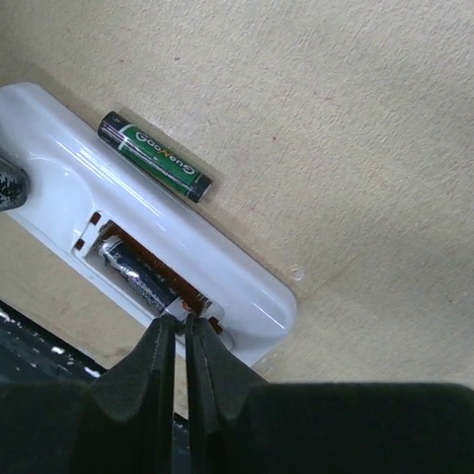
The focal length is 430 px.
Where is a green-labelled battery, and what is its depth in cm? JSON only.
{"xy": [148, 153], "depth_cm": 14.4}
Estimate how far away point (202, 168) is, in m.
0.149
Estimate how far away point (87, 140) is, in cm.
14.5
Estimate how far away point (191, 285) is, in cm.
15.0
